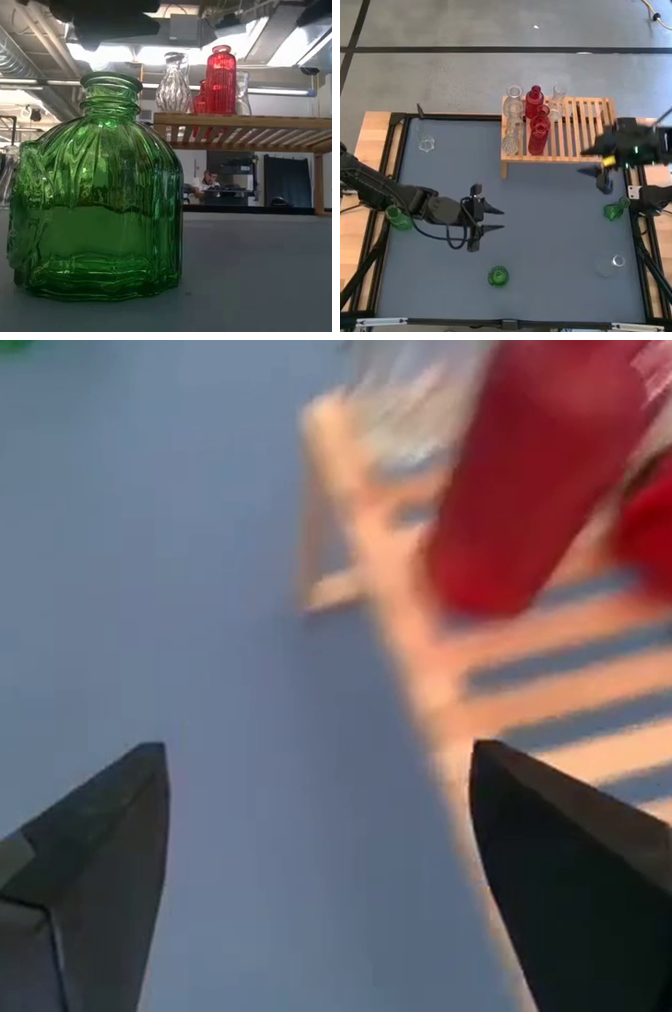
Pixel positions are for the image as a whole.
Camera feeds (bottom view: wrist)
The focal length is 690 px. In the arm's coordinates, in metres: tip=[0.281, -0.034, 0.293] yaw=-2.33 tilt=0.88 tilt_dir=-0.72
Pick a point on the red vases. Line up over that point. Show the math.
Red vases: at (538, 474)
Where the gripper would land: (293, 969)
Error right in the image: about 0.070 m
Error up in the image: about 0.108 m
Image right, in the arm's axes = (cos(yaw), sin(yaw)) = (cos(-2.33), sin(-2.33)) = (-0.688, -0.725)
Image up, in the arm's axes = (-sin(yaw), cos(yaw)) = (0.725, -0.688)
Move = error right * image right + error up * image up = 0.070 * (-0.688, -0.725) + 0.108 * (0.725, -0.688) = (0.030, -0.125) m
Target = tip + move = (0.281, -0.034) + (0.030, -0.125) = (0.311, -0.159) m
Length of the move = sqrt(0.030^2 + (-0.125)^2) = 0.129 m
Lined up before the move (within 0.02 m)? 0.129 >= 0.02, so no
